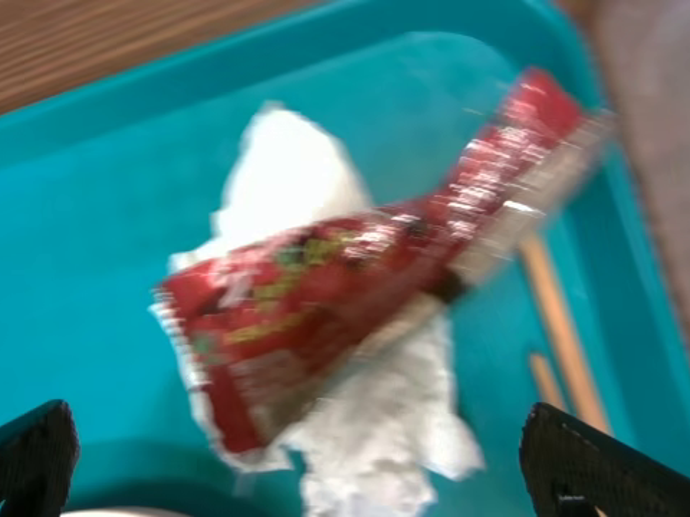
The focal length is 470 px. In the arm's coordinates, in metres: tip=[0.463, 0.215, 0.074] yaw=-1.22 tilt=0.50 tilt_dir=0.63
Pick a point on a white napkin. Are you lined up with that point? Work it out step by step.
White napkin: at (384, 430)
Spot straight below the gripper: (308, 402)
Error right in the image ≈ 0.019 m
Error up in the image ≈ -0.017 m
Image right, in the arm's axes = (cos(yaw), sin(yaw)) = (cos(-1.22), sin(-1.22)) = (0.344, -0.939)
Image up, in the arm's axes = (-sin(yaw), cos(yaw)) = (0.939, 0.344)
Move = error right × image right + error up × image up = 0.019 × (0.344, -0.939) + (-0.017) × (0.939, 0.344) = (-0.009, -0.024) m
New position = tip + move = (0.463, 0.215) + (-0.009, -0.024) = (0.454, 0.191) m
Length of the move = √((-0.009)² + (-0.024)²) = 0.026 m
Lined up (within 0.02 m)? 0.026 ≥ 0.02, so no
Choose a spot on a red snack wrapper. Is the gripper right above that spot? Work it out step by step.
Red snack wrapper: at (273, 309)
Spot straight below the gripper: (308, 402)
Error right in the image ≈ -0.013 m
Error up in the image ≈ 0.022 m
Image right, in the arm's axes = (cos(yaw), sin(yaw)) = (cos(-1.22), sin(-1.22)) = (0.344, -0.939)
Image up, in the arm's axes = (-sin(yaw), cos(yaw)) = (0.939, 0.344)
Move = error right × image right + error up × image up = -0.013 × (0.344, -0.939) + 0.022 × (0.939, 0.344) = (0.016, 0.020) m
New position = tip + move = (0.463, 0.215) + (0.016, 0.020) = (0.479, 0.235) m
Length of the move = √(0.016² + 0.020²) = 0.026 m
Lined up (within 0.02 m)? 0.026 ≥ 0.02, so no
